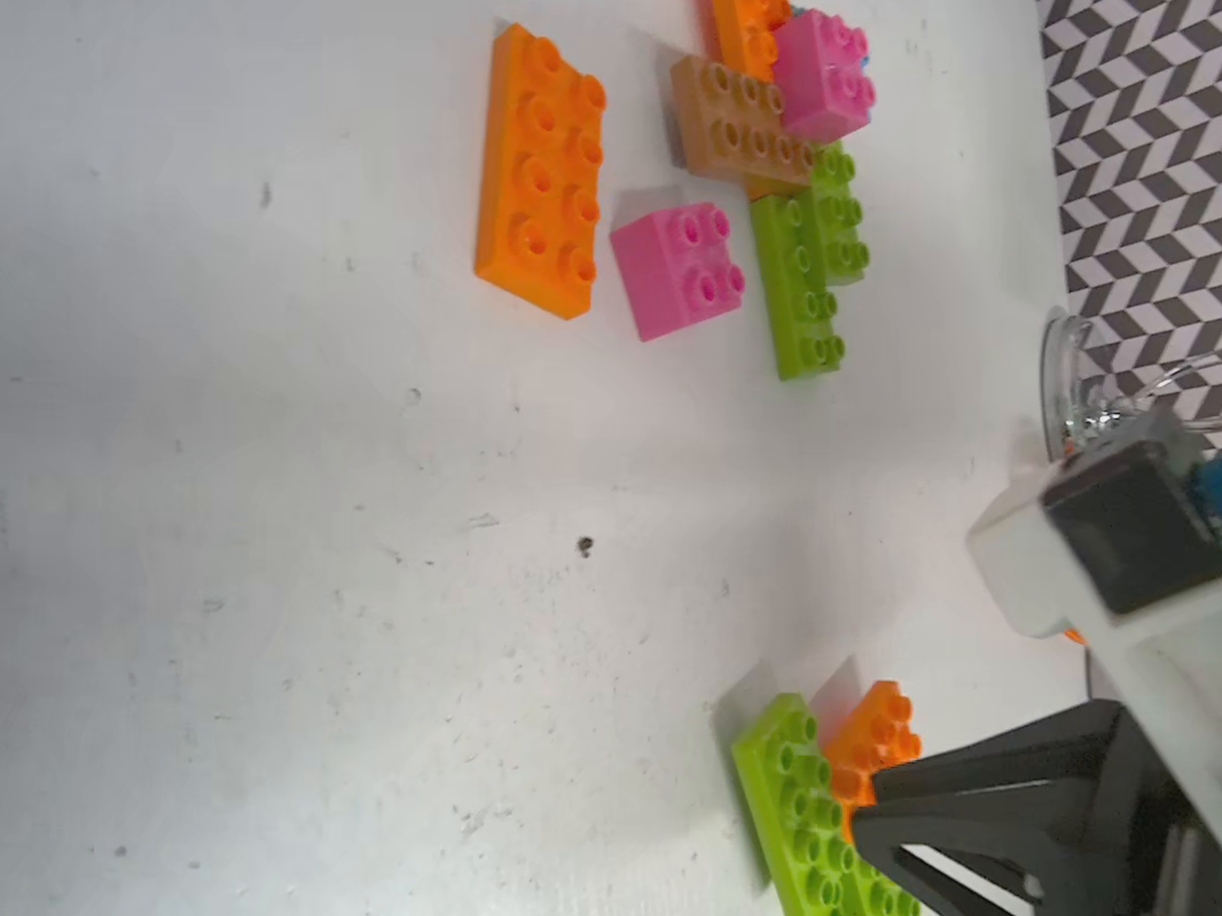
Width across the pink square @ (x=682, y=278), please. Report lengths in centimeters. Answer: 3.5 centimeters
